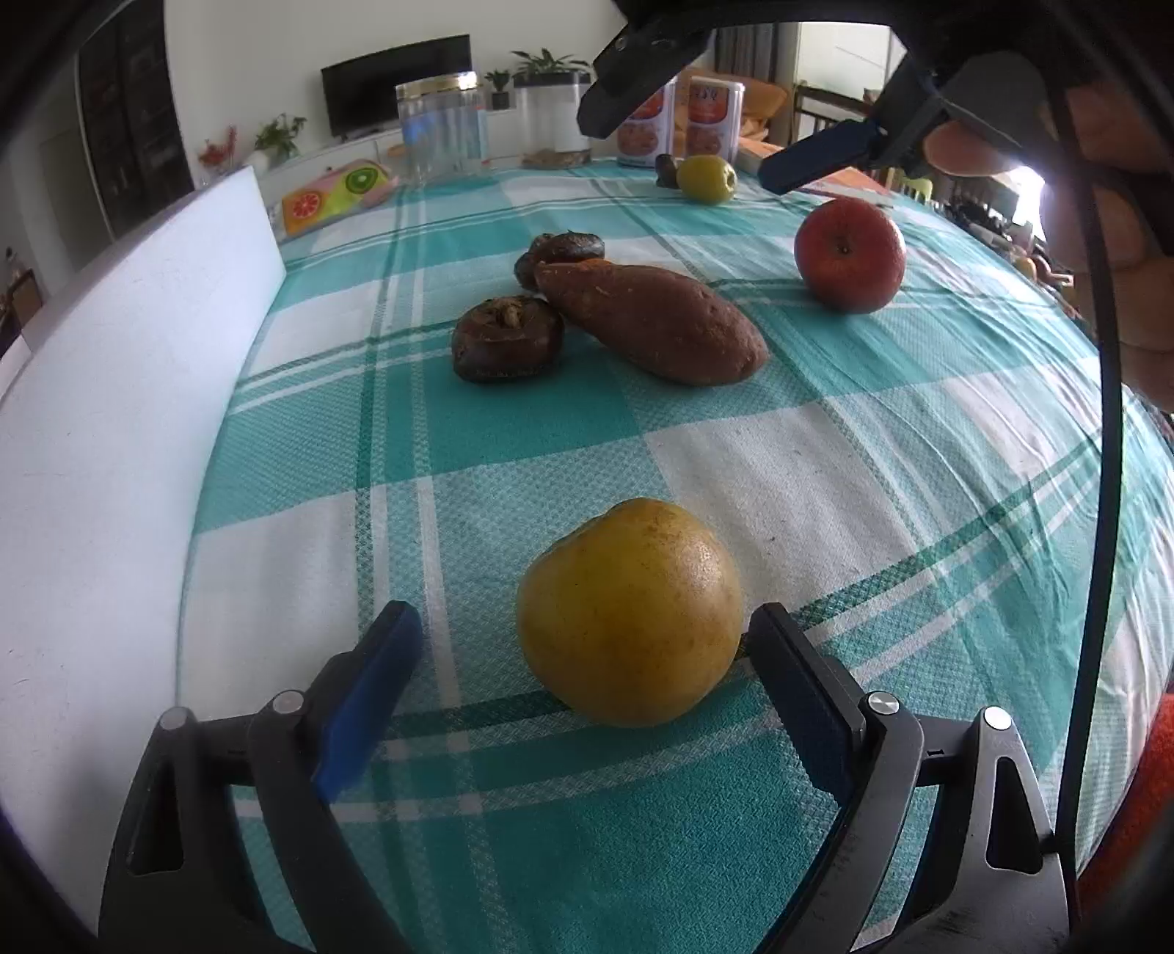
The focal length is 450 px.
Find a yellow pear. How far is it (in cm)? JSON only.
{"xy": [629, 610], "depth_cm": 7.7}
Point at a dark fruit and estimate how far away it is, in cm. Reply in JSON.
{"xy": [503, 339], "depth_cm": 15.6}
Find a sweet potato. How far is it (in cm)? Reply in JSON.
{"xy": [662, 319], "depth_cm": 15.3}
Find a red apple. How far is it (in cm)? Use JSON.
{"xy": [850, 249], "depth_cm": 18.2}
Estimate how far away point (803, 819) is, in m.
0.079
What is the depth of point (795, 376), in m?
0.177
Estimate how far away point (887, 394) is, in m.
0.173
